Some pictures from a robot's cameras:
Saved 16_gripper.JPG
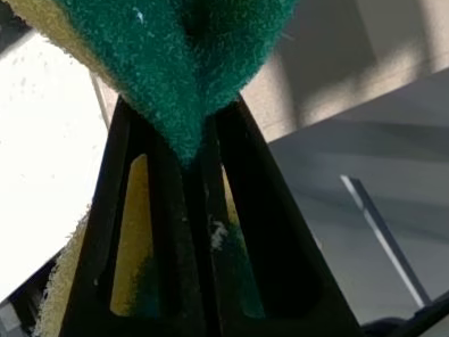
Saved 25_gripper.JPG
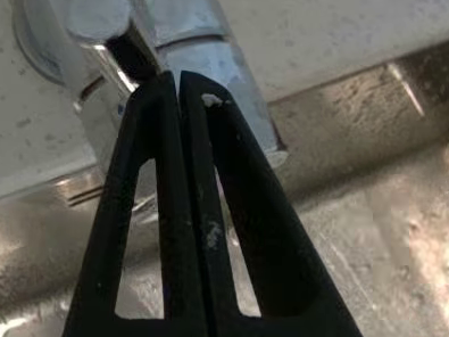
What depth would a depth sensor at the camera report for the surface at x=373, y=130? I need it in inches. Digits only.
13.8
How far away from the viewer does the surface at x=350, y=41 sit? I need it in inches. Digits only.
10.1
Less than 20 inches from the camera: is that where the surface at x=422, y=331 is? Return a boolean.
true
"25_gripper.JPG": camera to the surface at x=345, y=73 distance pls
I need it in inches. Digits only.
10.1
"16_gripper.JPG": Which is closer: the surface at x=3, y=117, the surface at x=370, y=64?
surface at x=3, y=117
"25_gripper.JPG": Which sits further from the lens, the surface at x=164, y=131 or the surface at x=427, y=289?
surface at x=427, y=289
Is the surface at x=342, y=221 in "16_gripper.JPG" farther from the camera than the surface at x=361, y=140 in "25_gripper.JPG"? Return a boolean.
true
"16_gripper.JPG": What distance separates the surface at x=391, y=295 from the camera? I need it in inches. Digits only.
39.2
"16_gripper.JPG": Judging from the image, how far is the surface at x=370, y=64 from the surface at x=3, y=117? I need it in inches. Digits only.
8.3
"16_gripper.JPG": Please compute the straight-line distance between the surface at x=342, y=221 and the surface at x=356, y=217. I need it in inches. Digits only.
0.8
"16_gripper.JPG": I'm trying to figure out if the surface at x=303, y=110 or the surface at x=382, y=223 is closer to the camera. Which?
surface at x=303, y=110
